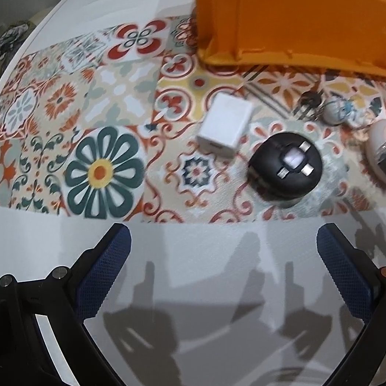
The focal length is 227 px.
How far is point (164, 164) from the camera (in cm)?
19.5
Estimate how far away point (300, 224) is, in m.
0.174
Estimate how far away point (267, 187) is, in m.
0.170
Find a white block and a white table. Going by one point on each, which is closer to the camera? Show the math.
White block: pixel (226, 125), depth ≈ 18.4 cm
White table: pixel (190, 279), depth ≈ 15.8 cm
Comparison: 15.8 < 18.4
Closer: white table
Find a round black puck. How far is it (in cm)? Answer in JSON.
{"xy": [284, 165], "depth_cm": 16.6}
